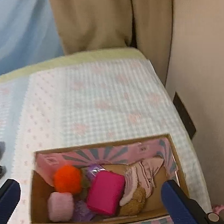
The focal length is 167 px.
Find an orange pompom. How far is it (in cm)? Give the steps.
Location: (66, 178)
Opposite edges: (53, 176), (82, 181)
Size in the image = sqrt((82 - 53)^2 + (181 - 176)^2) = 29 px
Real size: about 6.8 cm
Depth = focal length * real size / size in the image = 167 * 6.8 / 29 = 39.2 cm
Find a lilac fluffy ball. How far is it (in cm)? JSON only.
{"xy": [60, 206], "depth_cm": 33.6}
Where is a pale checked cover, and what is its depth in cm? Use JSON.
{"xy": [103, 100], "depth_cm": 56.3}
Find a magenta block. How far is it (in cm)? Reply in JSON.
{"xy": [105, 196], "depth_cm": 34.5}
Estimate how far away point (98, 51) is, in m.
0.769
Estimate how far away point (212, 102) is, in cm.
47.9
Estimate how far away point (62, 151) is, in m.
0.375
